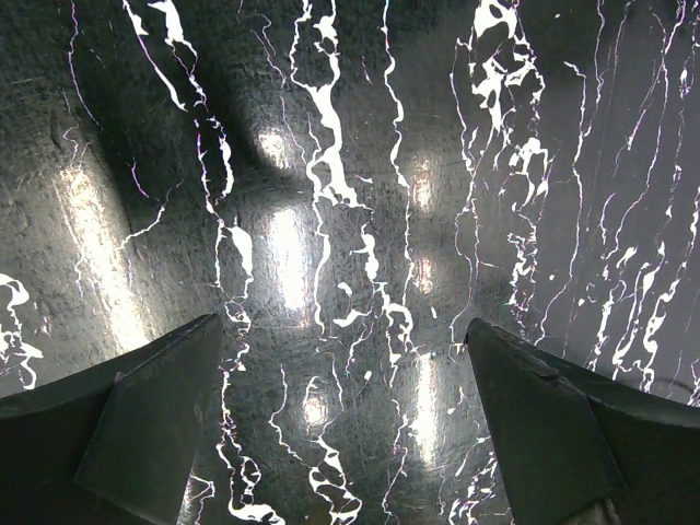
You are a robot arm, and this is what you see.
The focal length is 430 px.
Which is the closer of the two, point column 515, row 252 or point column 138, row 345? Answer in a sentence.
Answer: Point column 138, row 345 is closer to the camera.
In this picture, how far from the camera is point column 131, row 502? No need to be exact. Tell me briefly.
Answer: Roughly 0.09m from the viewpoint.
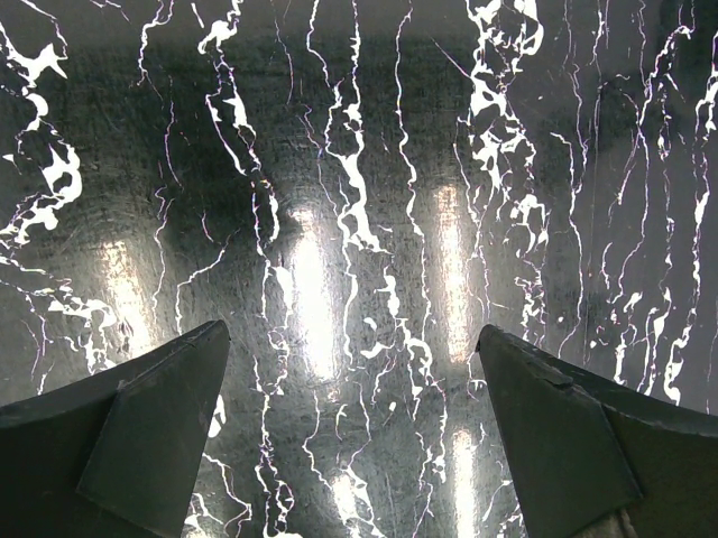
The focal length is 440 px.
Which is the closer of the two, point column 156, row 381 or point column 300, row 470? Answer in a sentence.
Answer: Point column 156, row 381 is closer to the camera.
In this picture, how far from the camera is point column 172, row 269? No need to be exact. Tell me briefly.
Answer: Roughly 0.24m from the viewpoint.
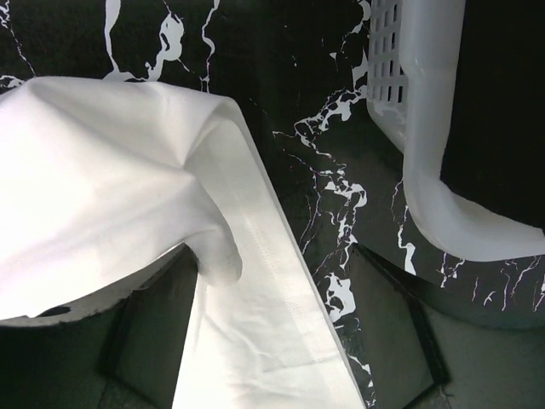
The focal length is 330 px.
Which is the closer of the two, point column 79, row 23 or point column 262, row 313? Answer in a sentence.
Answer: Point column 79, row 23 is closer to the camera.
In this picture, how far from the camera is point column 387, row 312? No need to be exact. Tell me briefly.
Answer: Roughly 0.10m from the viewpoint.
